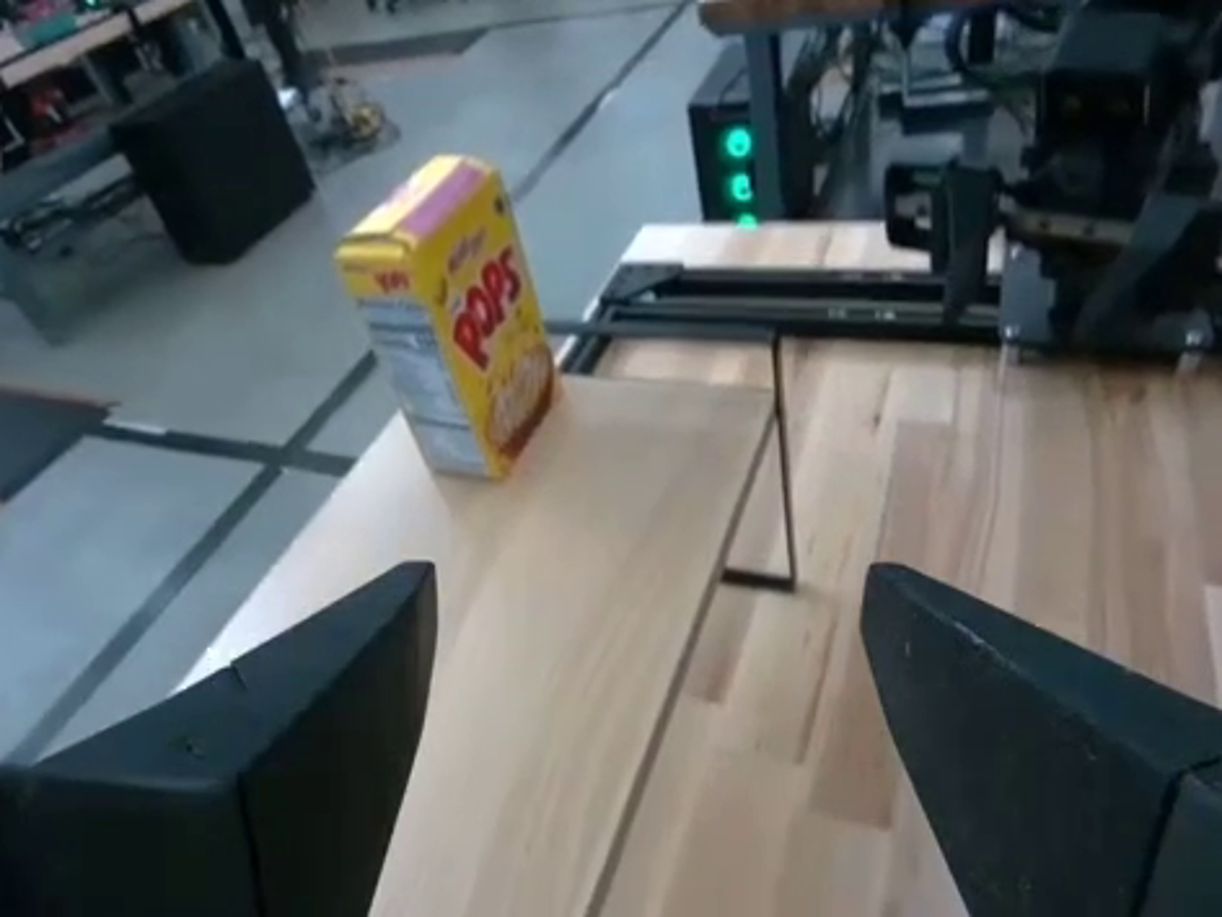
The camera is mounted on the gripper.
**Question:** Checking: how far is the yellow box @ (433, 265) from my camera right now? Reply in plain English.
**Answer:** About 12.9 inches from the camera.

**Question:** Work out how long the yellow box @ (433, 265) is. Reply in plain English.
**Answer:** Around 5.1 inches long.

